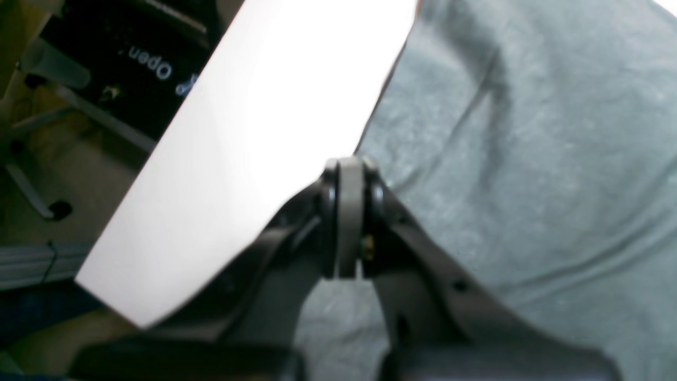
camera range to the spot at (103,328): 96.2 centimeters
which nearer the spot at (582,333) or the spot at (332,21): the spot at (582,333)
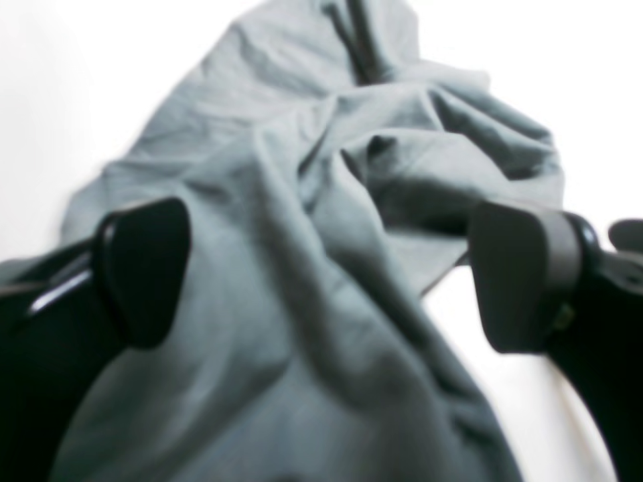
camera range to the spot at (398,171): 19.7 centimeters
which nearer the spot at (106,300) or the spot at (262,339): the spot at (106,300)
